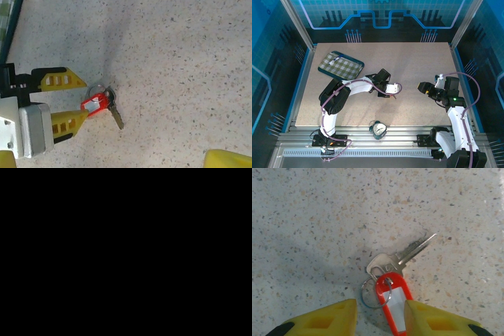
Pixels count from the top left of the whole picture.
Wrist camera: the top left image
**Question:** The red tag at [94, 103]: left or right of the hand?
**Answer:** left

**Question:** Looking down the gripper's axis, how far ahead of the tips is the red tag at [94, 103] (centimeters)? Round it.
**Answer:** 20

